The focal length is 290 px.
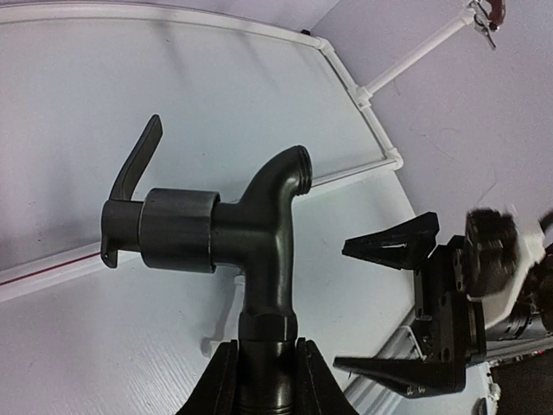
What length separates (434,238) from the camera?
0.685 feet

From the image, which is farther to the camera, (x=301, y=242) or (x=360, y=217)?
(x=360, y=217)

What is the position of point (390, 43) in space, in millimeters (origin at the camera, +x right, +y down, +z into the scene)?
(310, -403, 632)

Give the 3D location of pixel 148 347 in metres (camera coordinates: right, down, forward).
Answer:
(-0.115, 0.138, 0.241)

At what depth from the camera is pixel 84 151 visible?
277mm

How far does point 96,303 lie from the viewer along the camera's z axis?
230 millimetres

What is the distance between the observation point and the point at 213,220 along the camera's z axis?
0.091m

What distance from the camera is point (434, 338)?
18.6 cm

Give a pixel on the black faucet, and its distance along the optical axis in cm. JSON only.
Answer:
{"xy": [258, 233], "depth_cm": 9.1}

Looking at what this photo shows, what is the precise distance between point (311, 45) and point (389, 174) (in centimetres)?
39.7

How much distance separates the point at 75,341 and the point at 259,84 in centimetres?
47.9

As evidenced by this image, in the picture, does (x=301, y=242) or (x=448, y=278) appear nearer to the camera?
(x=448, y=278)

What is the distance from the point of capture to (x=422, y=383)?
141 mm

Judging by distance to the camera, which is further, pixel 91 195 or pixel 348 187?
pixel 348 187

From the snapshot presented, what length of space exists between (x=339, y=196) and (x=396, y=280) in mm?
196

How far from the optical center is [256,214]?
0.307 ft

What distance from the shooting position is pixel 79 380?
189mm

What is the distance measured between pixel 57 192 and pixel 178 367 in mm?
213
